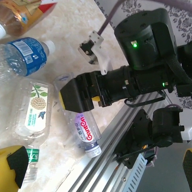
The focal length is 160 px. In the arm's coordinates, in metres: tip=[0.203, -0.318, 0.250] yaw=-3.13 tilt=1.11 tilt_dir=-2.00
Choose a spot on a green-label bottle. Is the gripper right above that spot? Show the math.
Green-label bottle: pixel (35, 110)
Spot straight below the gripper: (9, 169)
Gap right in the picture ~ 0.001 m
Gap up in the picture ~ 0.085 m
Picture right, in the arm's axes = (cos(yaw), sin(yaw)) = (cos(-3.13), sin(-3.13)) = (-1.000, -0.012)
Picture up, in the arm's axes = (-sin(yaw), cos(yaw)) = (0.012, -1.000)
Move = gap right * picture right + gap up * picture up = 0.001 * (-1.000, -0.012) + 0.085 * (0.012, -1.000) = (0.000, -0.085) m
New position = tip + move = (0.203, -0.318) + (0.000, -0.085) = (0.203, -0.403) m
Distance to move = sqrt(0.000**2 + (-0.085)**2) = 0.085 m
Lined up (within 0.02 m)? 0.085 >= 0.02, so no
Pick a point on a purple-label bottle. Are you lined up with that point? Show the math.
Purple-label bottle: pixel (85, 134)
Spot straight below the gripper: (9, 169)
Gap right in the picture ~ 0.106 m
Gap up in the picture ~ 0.068 m
Picture right, in the arm's axes = (cos(yaw), sin(yaw)) = (cos(-3.13), sin(-3.13)) = (-1.000, -0.012)
Picture up, in the arm's axes = (-sin(yaw), cos(yaw)) = (0.012, -1.000)
Move = gap right * picture right + gap up * picture up = 0.106 * (-1.000, -0.012) + 0.068 * (0.012, -1.000) = (-0.105, -0.069) m
New position = tip + move = (0.203, -0.318) + (-0.105, -0.069) = (0.098, -0.387) m
Distance to move = sqrt((-0.105)**2 + (-0.069)**2) = 0.126 m
Lined up (within 0.02 m)? 0.126 >= 0.02, so no
